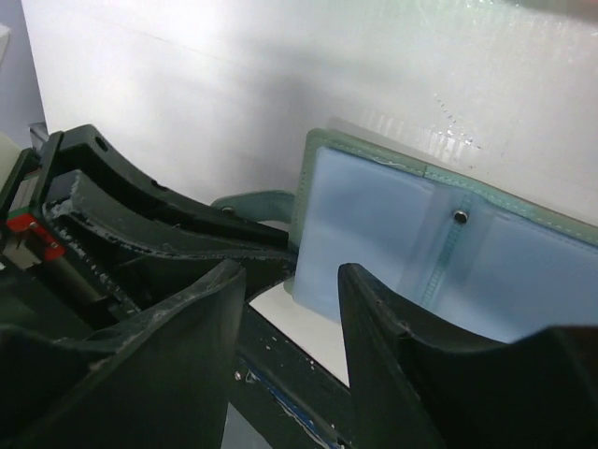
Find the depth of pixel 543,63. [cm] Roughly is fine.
12
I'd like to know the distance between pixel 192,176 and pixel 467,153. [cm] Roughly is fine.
20
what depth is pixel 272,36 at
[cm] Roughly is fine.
18
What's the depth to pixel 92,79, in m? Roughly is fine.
0.33
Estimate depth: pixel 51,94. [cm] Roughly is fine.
42
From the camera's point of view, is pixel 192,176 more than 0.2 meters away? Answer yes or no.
Yes.
